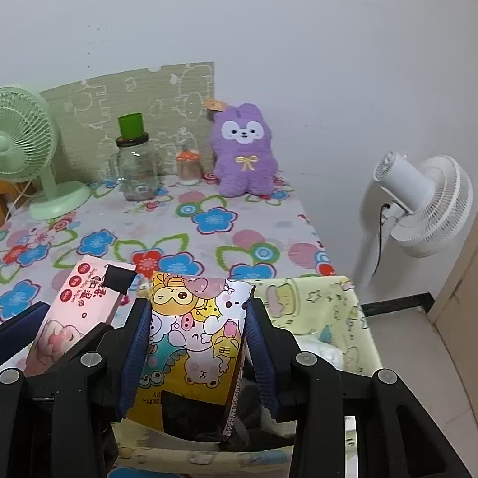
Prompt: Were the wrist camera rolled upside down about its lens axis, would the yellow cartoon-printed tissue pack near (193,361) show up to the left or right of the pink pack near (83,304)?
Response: left

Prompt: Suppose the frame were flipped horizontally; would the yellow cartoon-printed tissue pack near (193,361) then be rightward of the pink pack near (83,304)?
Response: no

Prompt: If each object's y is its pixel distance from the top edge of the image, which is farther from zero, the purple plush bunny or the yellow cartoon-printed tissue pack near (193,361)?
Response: the yellow cartoon-printed tissue pack

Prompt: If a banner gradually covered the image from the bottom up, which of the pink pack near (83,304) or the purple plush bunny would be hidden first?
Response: the pink pack

